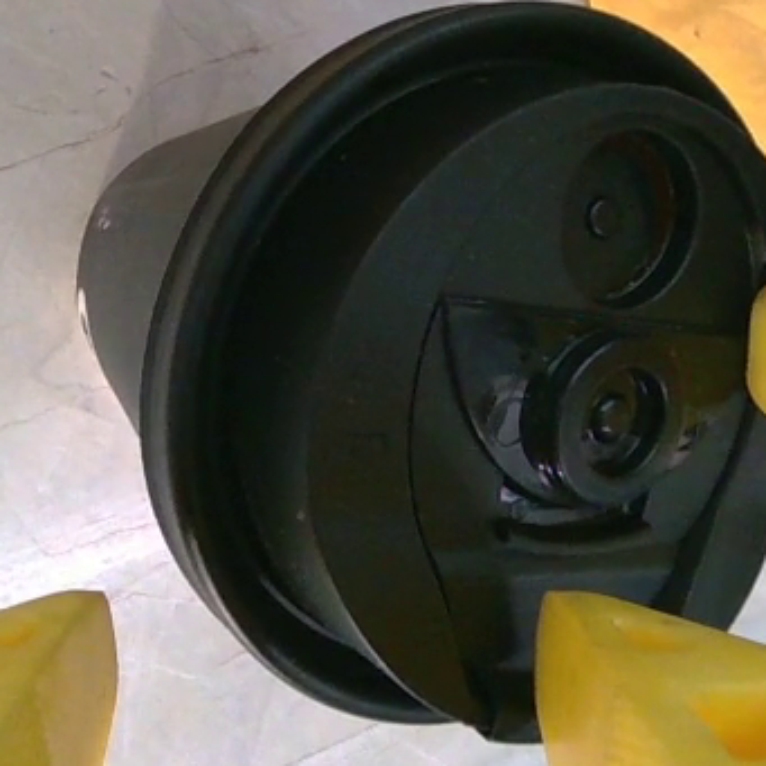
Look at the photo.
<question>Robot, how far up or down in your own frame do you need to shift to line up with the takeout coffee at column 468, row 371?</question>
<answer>up 2.7 cm</answer>
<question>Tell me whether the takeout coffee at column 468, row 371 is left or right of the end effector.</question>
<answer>right</answer>
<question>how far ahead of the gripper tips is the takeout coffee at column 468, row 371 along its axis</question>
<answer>about 0.9 cm</answer>
